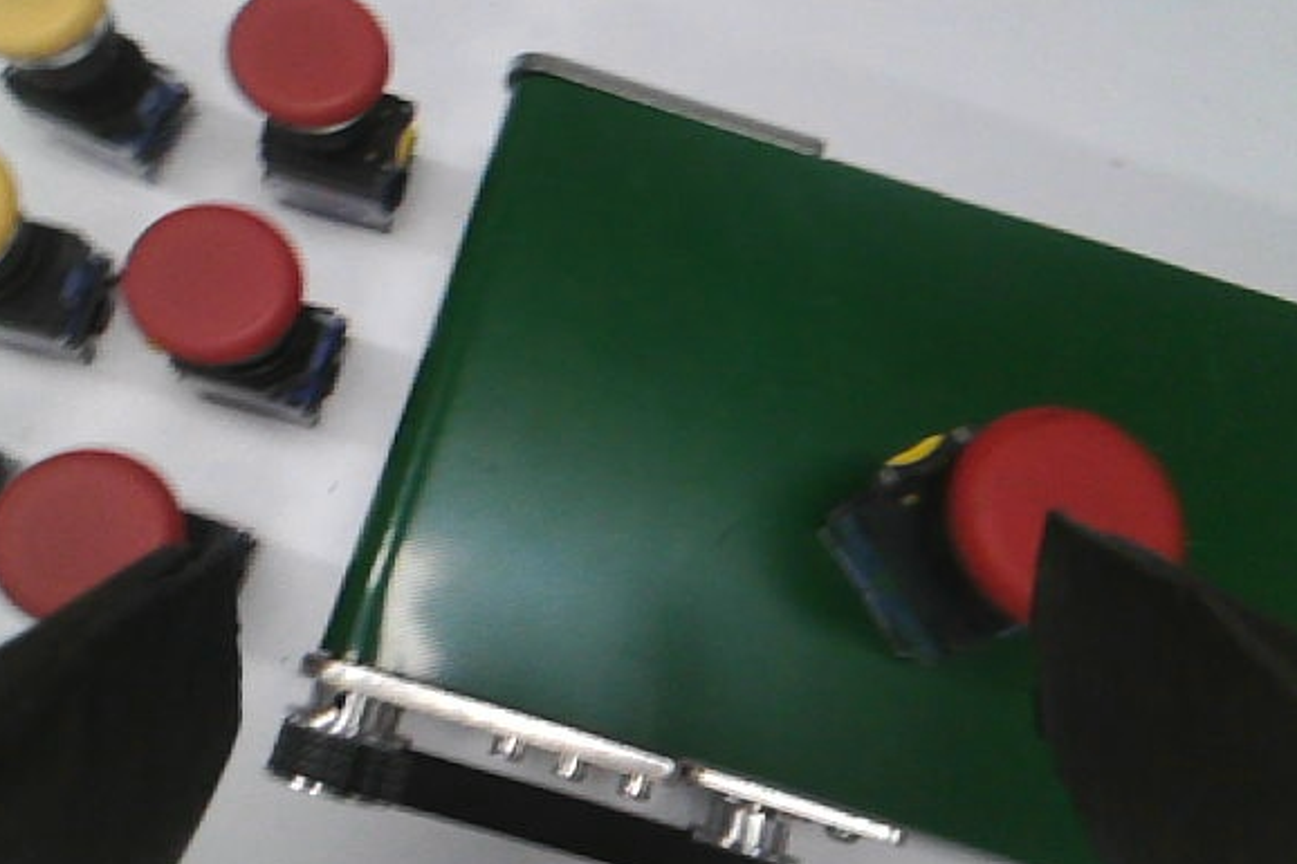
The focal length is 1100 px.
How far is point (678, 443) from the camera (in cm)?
25.1
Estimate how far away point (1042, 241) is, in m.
0.275
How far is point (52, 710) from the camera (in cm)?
6.9
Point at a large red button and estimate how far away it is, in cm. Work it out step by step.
Location: (1040, 463)
Edge pixels: (955, 543), (1157, 461)
Size in pixels = sqrt((1157 - 955)**2 + (543 - 461)**2) = 218 px
True size ~ 3.8 cm
Distance from the camera = focal length * true size / size in pixels = 1100 * 3.8 / 218 = 19.2 cm
